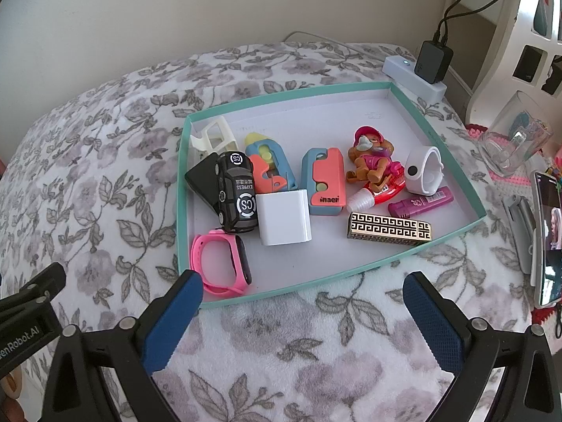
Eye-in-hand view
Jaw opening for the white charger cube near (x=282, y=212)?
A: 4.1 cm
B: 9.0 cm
A
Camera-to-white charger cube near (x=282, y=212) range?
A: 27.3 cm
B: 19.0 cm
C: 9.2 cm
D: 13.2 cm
B
